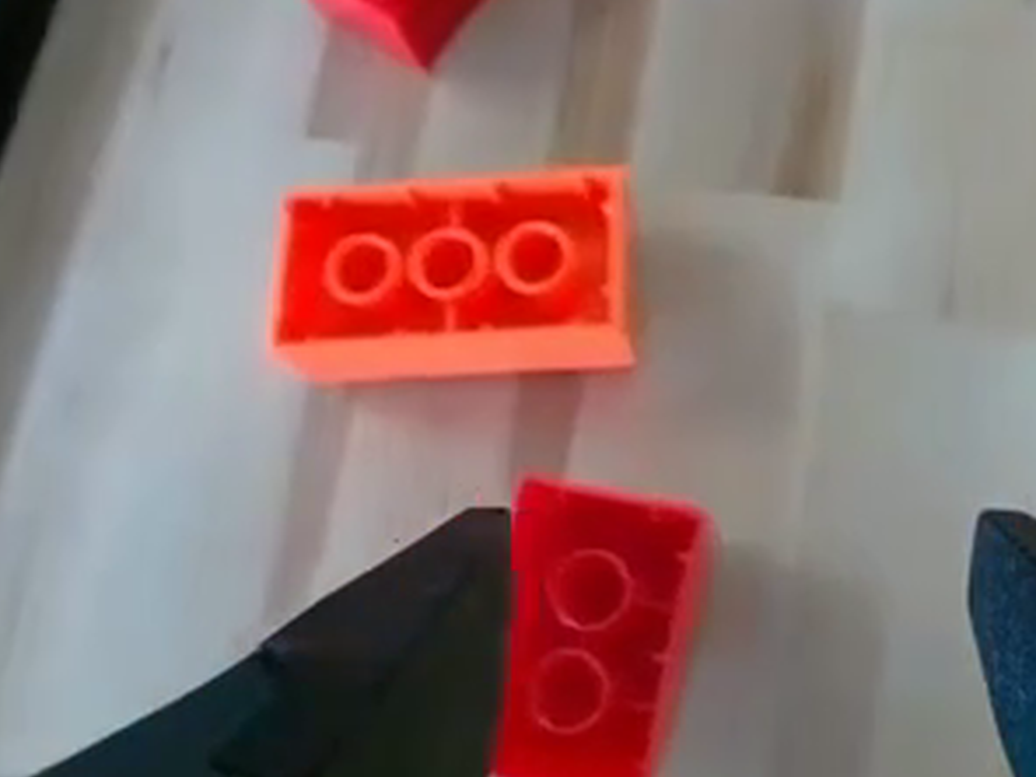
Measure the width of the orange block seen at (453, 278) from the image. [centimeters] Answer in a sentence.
The span of the orange block seen at (453, 278) from edge to edge is 3.6 centimeters.
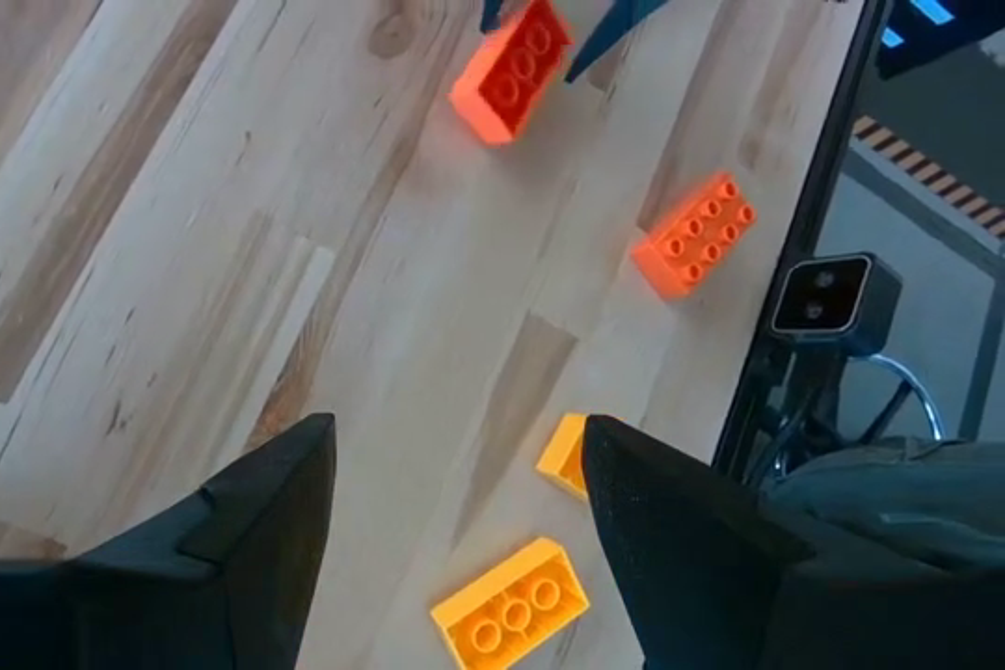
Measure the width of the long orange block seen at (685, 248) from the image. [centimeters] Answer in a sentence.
The span of the long orange block seen at (685, 248) from edge to edge is 3.5 centimeters.
